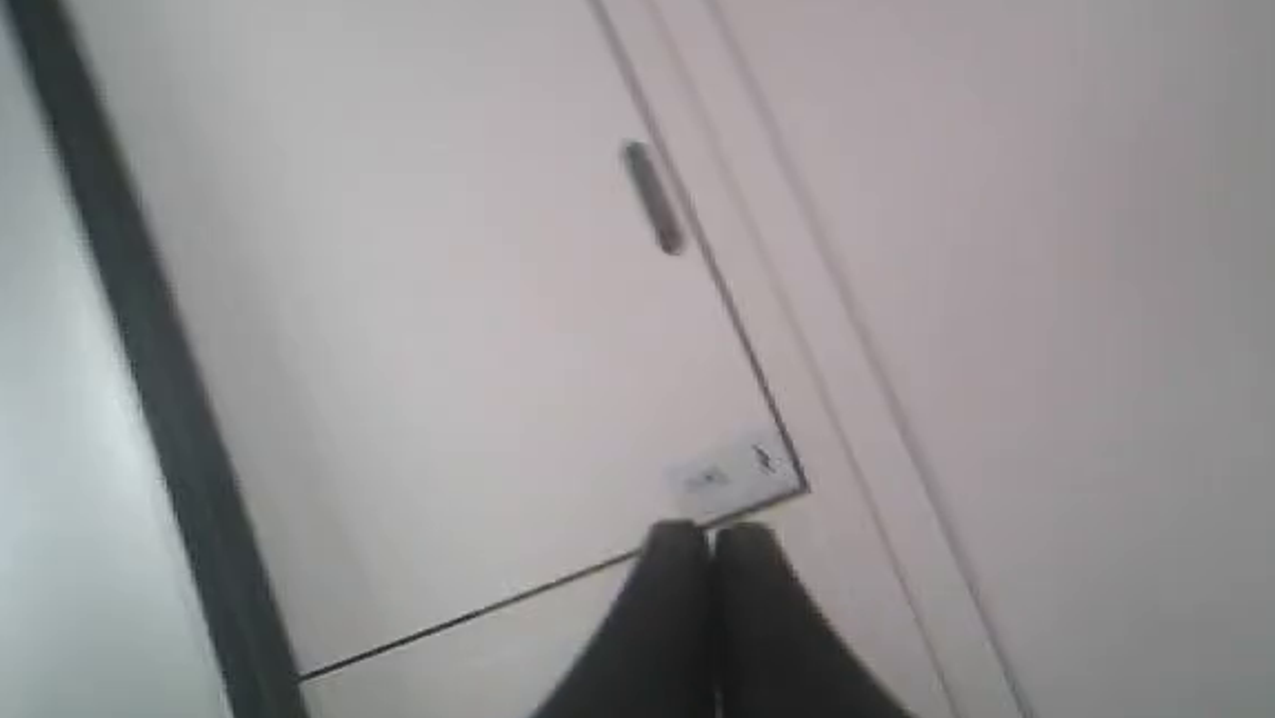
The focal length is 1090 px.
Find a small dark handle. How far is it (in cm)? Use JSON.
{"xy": [647, 196], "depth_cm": 132.0}
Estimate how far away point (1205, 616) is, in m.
1.123
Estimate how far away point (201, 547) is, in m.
1.350
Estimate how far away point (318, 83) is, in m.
1.441
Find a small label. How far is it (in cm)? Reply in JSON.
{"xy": [720, 474], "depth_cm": 126.6}
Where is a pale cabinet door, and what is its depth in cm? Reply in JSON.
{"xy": [432, 263], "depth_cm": 138.6}
